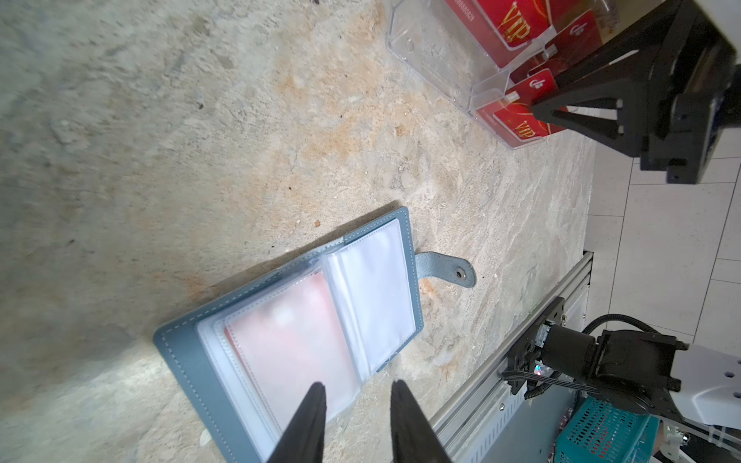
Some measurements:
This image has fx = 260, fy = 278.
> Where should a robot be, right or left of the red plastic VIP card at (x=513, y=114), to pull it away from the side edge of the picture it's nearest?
Left.
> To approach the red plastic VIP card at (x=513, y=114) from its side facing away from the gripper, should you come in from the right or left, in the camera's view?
Right.
